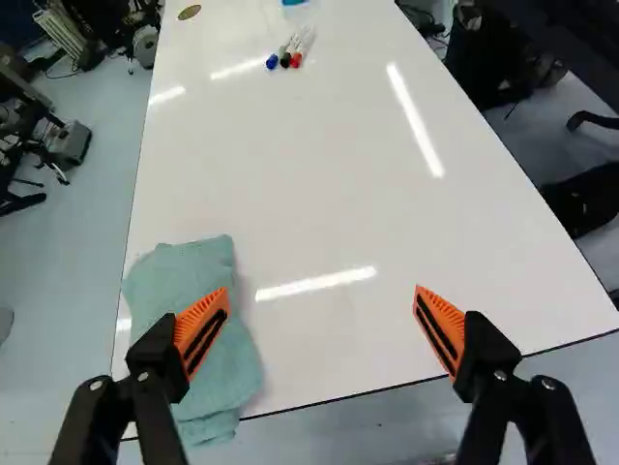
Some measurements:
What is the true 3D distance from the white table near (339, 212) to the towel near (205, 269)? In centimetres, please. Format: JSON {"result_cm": 19.8}
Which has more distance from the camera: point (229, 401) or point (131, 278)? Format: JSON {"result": "point (131, 278)"}
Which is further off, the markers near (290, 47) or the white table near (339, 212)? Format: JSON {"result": "markers"}
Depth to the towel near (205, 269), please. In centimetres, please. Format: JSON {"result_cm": 30.5}
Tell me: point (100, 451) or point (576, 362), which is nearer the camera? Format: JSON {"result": "point (100, 451)"}
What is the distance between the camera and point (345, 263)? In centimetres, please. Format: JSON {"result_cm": 30.0}
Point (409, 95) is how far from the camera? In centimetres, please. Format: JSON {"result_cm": 38.9}
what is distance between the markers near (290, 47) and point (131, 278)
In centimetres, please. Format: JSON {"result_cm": 52.6}
